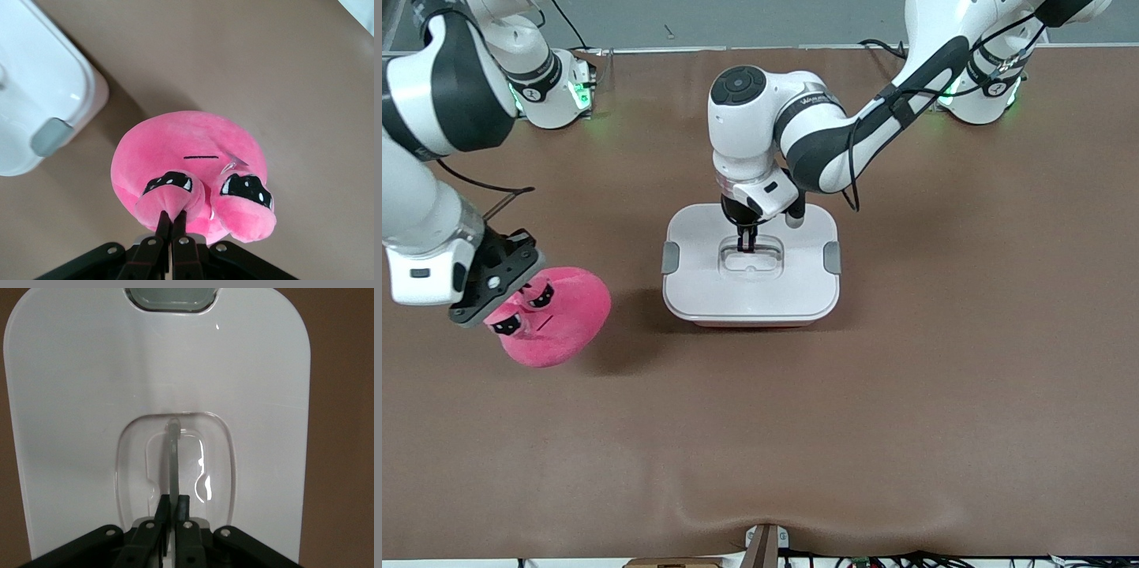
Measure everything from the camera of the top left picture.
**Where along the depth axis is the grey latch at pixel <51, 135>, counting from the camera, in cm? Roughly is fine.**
35 centimeters.

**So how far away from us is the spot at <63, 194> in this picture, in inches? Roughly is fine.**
20 inches.

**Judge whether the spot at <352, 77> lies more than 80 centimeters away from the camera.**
No.

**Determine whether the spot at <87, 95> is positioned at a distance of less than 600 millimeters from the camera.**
Yes.

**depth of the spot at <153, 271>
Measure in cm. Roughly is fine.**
9 centimeters.

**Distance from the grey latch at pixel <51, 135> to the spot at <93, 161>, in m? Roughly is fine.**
0.17 meters.

